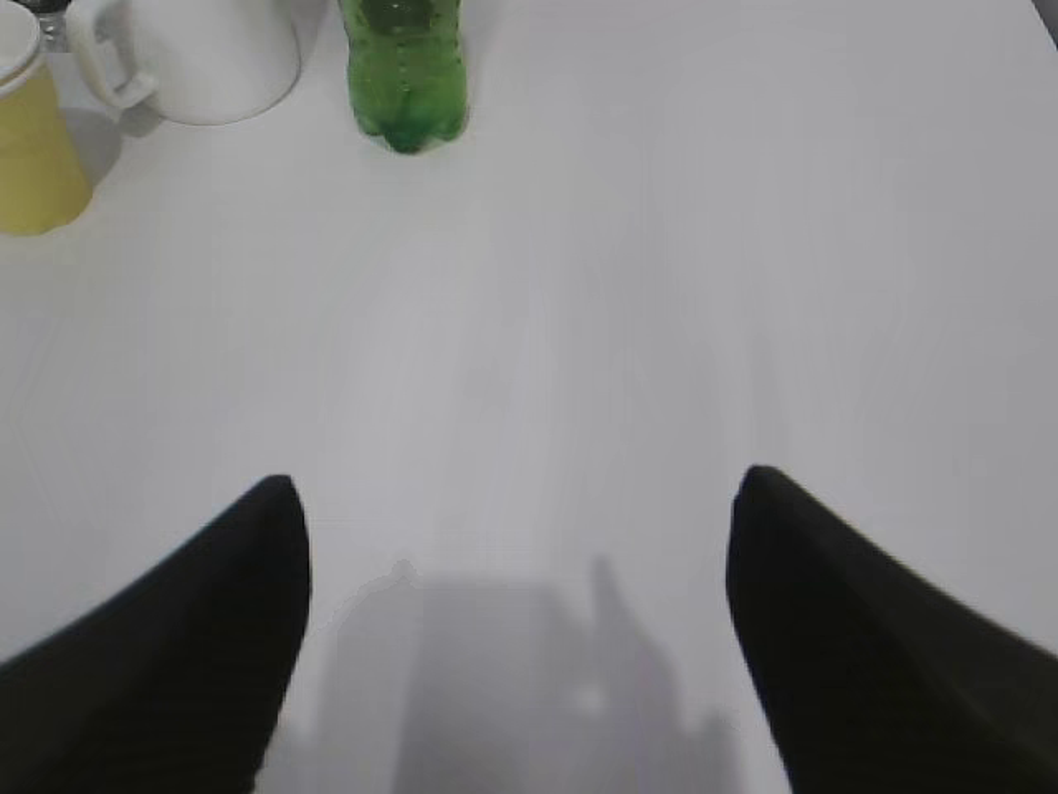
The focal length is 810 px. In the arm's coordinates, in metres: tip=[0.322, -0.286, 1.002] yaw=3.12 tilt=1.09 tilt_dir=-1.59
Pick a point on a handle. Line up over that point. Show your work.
Handle: pixel (86, 45)
Where the gripper would land: (520, 770)
Gap right in the picture ≈ -0.172 m
Gap up in the picture ≈ 0.255 m
Picture right, in the arm's axes = (cos(yaw), sin(yaw)) = (cos(3.12), sin(3.12)) = (-1.000, 0.022)
Picture up, in the arm's axes = (-sin(yaw), cos(yaw)) = (-0.022, -1.000)
Move = gap right * picture right + gap up * picture up = -0.172 * (-1.000, 0.022) + 0.255 * (-0.022, -1.000) = (0.166, -0.259) m
Target = tip + move = (0.322, -0.286) + (0.166, -0.259) = (0.488, -0.545) m
Distance to move = sqrt(0.166^2 + (-0.259)^2) = 0.308 m
Lined up before moving (within 0.02 m)? 0.308 >= 0.02, so no
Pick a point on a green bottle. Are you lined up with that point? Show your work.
Green bottle: pixel (405, 53)
Where the gripper would land: (520, 770)
Gap right in the picture ≈ -0.046 m
Gap up in the picture ≈ 0.270 m
Picture right, in the arm's axes = (cos(yaw), sin(yaw)) = (cos(3.12), sin(3.12)) = (-1.000, 0.022)
Picture up, in the arm's axes = (-sin(yaw), cos(yaw)) = (-0.022, -1.000)
Move = gap right * picture right + gap up * picture up = -0.046 * (-1.000, 0.022) + 0.270 * (-0.022, -1.000) = (0.040, -0.271) m
Target = tip + move = (0.322, -0.286) + (0.040, -0.271) = (0.362, -0.557) m
Distance to move = sqrt(0.040^2 + (-0.271)^2) = 0.274 m
Lined up (within 0.02 m)? 0.274 >= 0.02, so no
